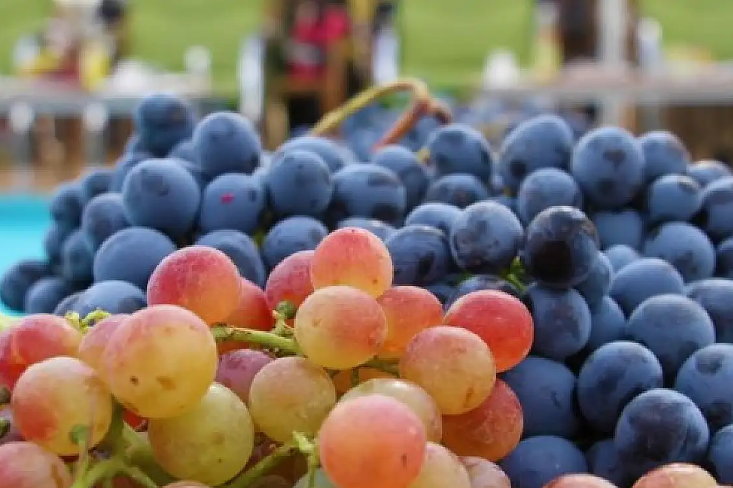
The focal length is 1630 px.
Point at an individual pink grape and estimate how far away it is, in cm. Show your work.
Position in the image: (160, 361)
Edges: (115, 397), (204, 323)
Span in the image = sqrt((204 - 115)^2 + (397 - 323)^2) = 116 px
Real span ≈ 2.2 cm
Depth = focal length * real span / span in the image = 1630 * 2.2 / 116 = 30.9 cm
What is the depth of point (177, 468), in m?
0.317
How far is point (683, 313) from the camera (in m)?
0.386
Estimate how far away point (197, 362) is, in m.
0.312
